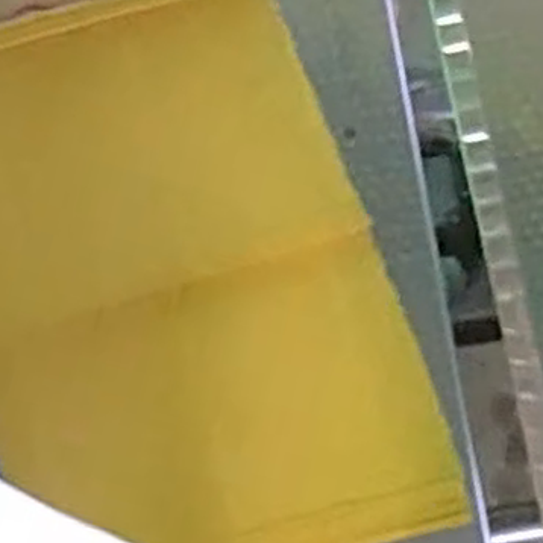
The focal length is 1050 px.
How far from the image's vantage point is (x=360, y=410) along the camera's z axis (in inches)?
15.66

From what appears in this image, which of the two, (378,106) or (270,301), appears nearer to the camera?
(270,301)

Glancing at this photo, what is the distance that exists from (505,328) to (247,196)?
0.560 feet

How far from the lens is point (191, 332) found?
397 millimetres

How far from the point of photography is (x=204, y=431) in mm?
395

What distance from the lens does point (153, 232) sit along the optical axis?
1.304 feet

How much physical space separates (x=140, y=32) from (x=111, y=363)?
126mm

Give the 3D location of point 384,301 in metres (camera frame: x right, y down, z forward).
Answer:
(0.043, 0.011, 0.406)

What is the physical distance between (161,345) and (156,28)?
0.121m

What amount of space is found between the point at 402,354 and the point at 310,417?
0.043 m

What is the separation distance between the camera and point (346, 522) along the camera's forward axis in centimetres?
39.3

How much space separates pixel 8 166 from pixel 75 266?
1.80 inches

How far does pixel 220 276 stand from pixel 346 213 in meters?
0.054

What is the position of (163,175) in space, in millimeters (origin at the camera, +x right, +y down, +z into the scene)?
(-41, -37, 397)

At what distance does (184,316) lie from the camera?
1.304 feet

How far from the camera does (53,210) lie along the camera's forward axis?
395mm

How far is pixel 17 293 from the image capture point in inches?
15.41

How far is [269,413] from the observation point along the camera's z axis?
39.6cm

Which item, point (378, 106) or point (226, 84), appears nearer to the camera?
point (226, 84)

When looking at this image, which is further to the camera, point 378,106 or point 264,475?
point 378,106

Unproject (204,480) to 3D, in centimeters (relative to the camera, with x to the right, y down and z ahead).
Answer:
(-2.5, 7.7, 39.3)
